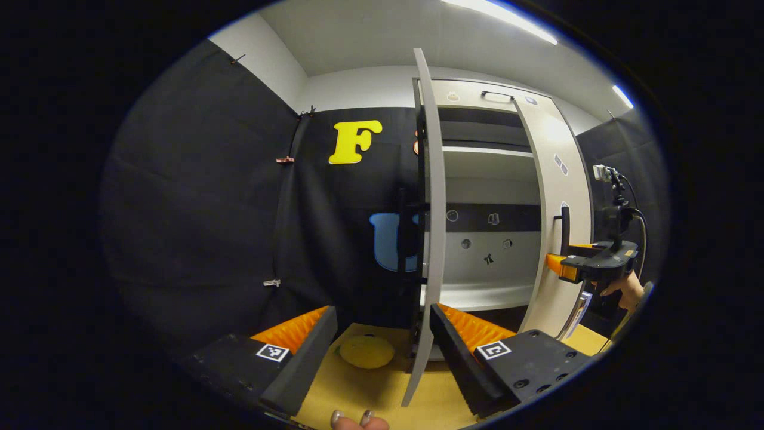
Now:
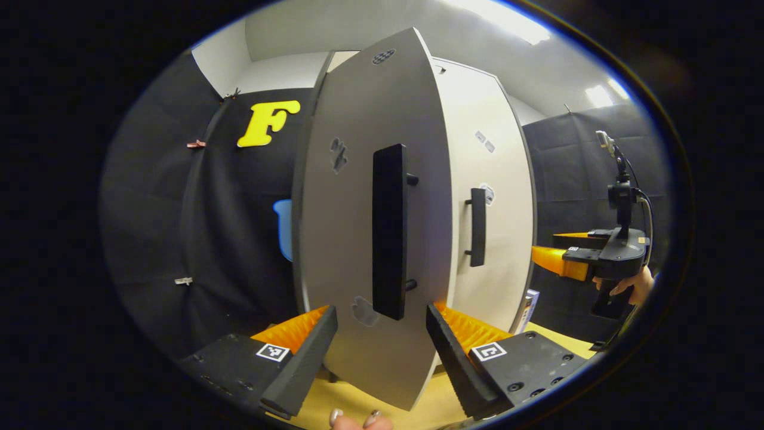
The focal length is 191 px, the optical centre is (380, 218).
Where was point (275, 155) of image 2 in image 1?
[368, 172]
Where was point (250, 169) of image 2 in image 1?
[344, 184]
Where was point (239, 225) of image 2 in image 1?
[335, 234]
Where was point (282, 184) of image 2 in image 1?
[377, 199]
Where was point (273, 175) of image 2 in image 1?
[368, 191]
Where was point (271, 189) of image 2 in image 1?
[366, 203]
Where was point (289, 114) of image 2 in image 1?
[373, 134]
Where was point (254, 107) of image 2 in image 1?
[337, 126]
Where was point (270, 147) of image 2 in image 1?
[361, 165]
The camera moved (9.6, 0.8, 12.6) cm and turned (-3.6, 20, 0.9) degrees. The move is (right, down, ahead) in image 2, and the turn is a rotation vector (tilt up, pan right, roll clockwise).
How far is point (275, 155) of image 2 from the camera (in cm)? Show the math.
In image 1: (368, 172)
Lens distortion: too large to triangulate
Depth ~ 77.2 cm
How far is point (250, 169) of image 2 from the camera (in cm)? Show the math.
In image 1: (344, 184)
Lens distortion: too large to triangulate
Depth ~ 72.1 cm
